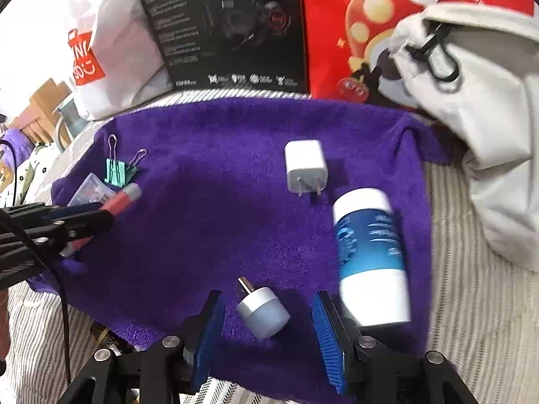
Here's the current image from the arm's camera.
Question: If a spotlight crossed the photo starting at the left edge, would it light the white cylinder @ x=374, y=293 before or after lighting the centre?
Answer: after

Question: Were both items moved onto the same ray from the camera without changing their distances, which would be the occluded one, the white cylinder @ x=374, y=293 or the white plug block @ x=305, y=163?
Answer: the white plug block

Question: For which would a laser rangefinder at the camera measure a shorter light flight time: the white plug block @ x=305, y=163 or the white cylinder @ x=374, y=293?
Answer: the white cylinder

